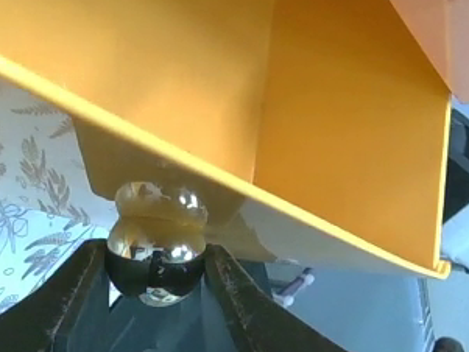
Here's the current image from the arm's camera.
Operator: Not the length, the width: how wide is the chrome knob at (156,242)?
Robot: Somewhere near 2.1 cm.
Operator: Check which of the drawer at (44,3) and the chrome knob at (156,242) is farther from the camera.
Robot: The drawer.
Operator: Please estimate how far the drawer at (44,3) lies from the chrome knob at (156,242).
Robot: Around 8.4 cm, point to point.
